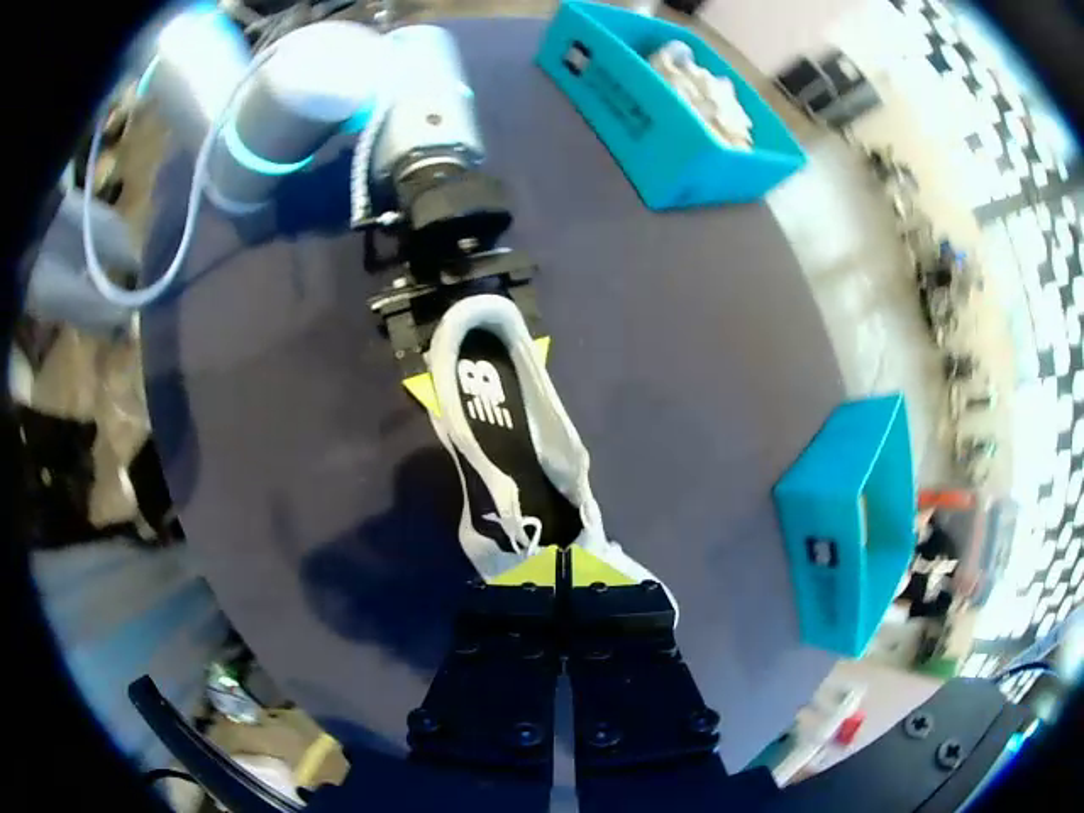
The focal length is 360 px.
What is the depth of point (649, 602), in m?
0.080
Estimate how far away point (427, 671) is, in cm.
26.1
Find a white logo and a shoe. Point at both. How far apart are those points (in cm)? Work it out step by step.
White logo: pixel (480, 381), depth: about 26.7 cm
Shoe: pixel (505, 431), depth: about 27.3 cm
Difference in the image plane: about 4.2 cm
Depth difference = 27.3 - 26.7 = 0.6 cm
Total distance = sqrt(difference in the image plane^2 + depth difference^2) = sqrt(4.2^2 + 0.6^2) = 4.2 cm
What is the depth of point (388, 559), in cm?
26.5
